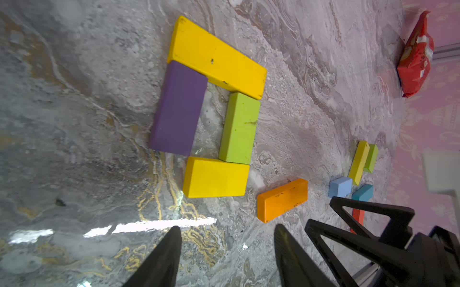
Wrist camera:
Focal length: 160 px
to reach the light blue block located at 341,184 do the jaws go right?
yep
Hand frame: the long yellow block located at 197,49's up/down offset from the tool axis? Tell me briefly.
Just 3.6 inches up.
How much approach distance remains between the fingertips and the lime green block located at 238,135? Tell me briefly.
The lime green block located at 238,135: 2.9 inches.
Could you tell me how far to the left or right the purple block located at 184,83 is from the fingers? Answer in a sentence.
It comes to 1.2 inches left.
In the direction the gripper is pointing, how far off is the purple block located at 184,83? Tell me briefly.
Close to 2.4 inches.
How much lateral travel brings the tool tip in line with the lime green block located at 238,135? Tell me briefly.
Around 0.4 inches right.
